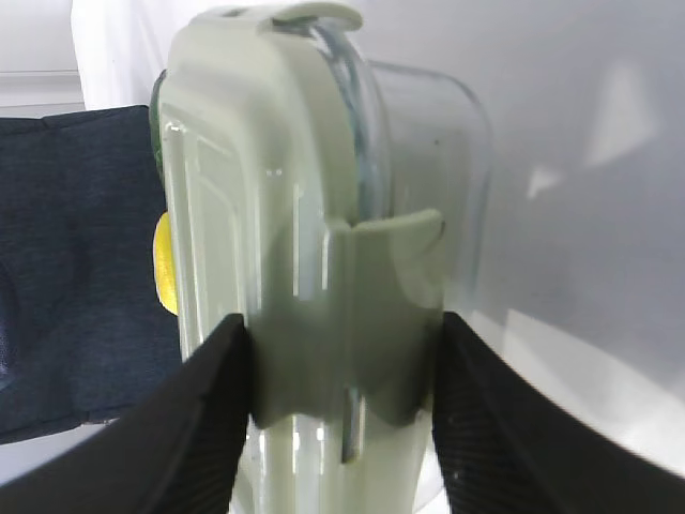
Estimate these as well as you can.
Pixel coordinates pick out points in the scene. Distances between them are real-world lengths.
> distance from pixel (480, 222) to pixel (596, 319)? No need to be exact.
They're about 4 cm apart.
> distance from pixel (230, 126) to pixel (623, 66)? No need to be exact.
They're about 7 cm apart.
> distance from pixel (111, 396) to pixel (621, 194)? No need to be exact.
They're about 38 cm apart.
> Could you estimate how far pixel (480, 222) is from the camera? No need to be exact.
The camera is 14 cm from pixel (480, 222).
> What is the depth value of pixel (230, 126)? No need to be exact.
I'd say 10 cm.
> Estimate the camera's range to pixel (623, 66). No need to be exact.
Looks like 10 cm.
